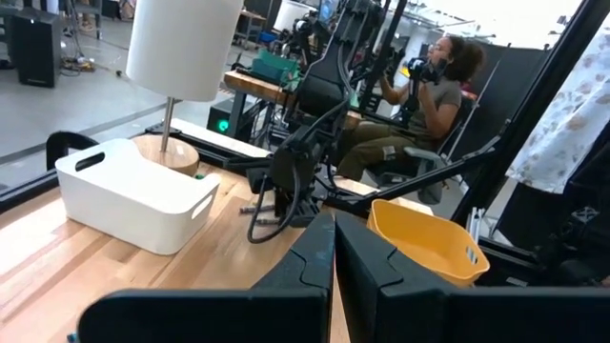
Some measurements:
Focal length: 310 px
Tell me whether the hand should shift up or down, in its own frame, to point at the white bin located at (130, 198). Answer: down
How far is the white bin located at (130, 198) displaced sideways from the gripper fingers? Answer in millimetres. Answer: left: 240 mm
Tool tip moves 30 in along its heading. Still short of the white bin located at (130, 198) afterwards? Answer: no
